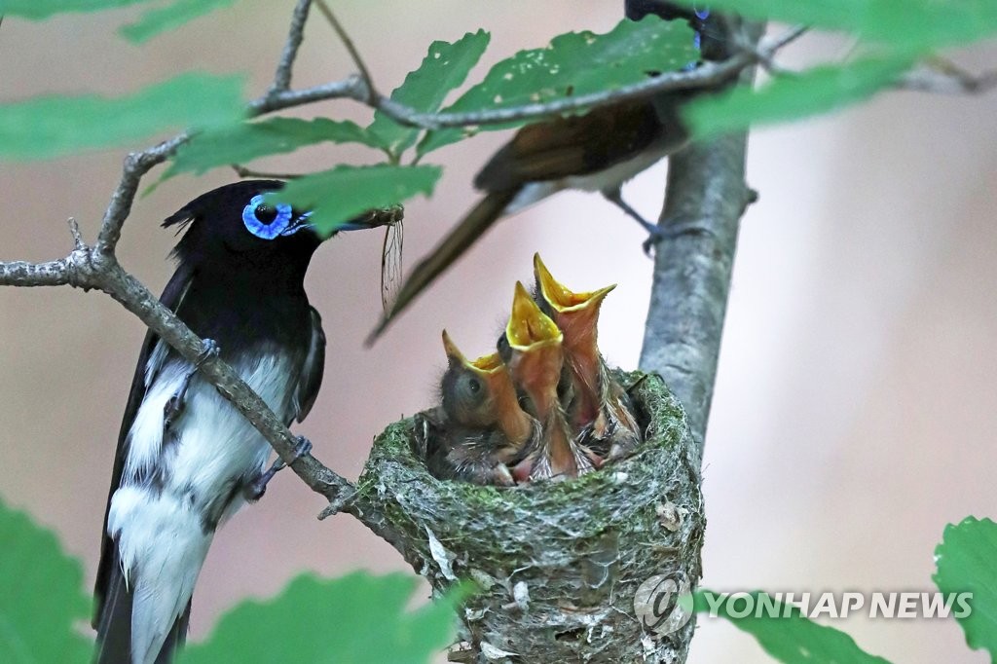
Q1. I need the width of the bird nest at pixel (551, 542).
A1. Around 6.8 centimeters.

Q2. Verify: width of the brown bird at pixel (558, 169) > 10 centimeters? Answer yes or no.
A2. No.

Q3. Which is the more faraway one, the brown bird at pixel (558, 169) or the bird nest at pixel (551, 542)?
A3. The brown bird.

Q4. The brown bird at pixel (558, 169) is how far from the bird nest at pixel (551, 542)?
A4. Around 12.8 centimeters.

